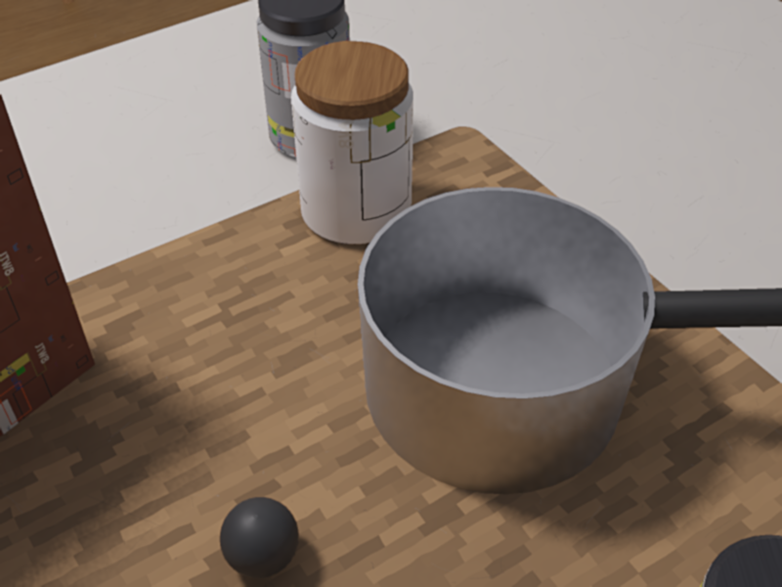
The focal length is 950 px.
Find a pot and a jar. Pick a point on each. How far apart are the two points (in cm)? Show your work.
Pot: pixel (514, 331), depth ≈ 64.2 cm
Jar: pixel (353, 139), depth ≈ 63.1 cm
Gap across the image ≈ 16.8 cm
Depth gap = 64.2 − 63.1 = 1.1 cm
Distance = √(gap across the image² + depth gap²) = √(16.8² + 1.1²) = 16.8 cm
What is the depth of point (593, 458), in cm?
56.9
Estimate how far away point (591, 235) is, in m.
0.59
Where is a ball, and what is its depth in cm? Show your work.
Location: (259, 537)
Opposite edges: (259, 497), (259, 577)
Size in pixels = 577 − 497 = 80 px
True size ≈ 4.1 cm
Distance = focal length × true size / size in pixels = 950 × 4.1 / 80 = 48.7 cm
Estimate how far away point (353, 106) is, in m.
0.62
